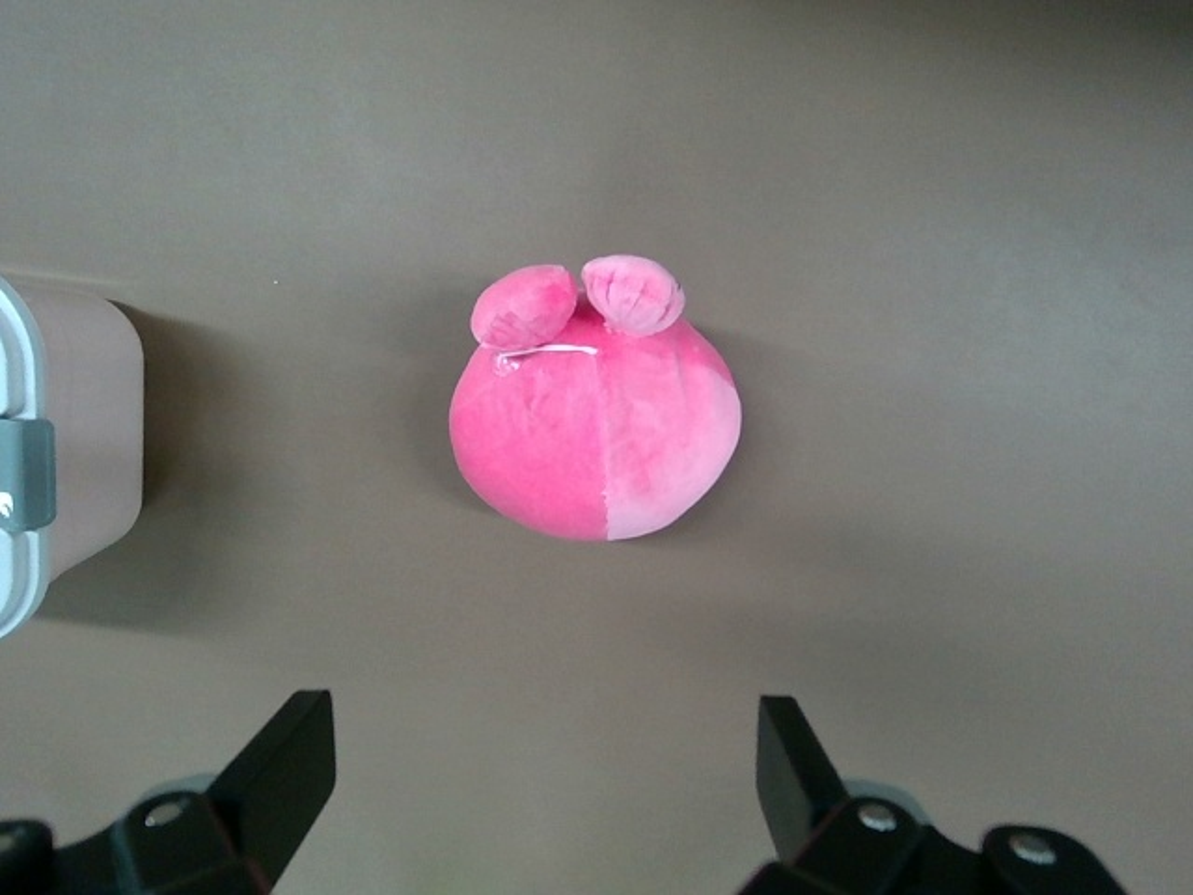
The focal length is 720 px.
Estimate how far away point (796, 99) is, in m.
0.507
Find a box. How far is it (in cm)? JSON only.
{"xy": [77, 448], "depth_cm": 46.0}
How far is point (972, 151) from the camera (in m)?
0.511
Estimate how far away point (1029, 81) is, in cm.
50.1
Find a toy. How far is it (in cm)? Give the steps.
Position in the image: (597, 420)
Endpoints: (453, 398), (739, 398)
Size in the image = 739 - 453 = 286 px
Real size: about 17.9 cm
Distance = focal length * real size / size in the image = 720 * 17.9 / 286 = 45.1 cm
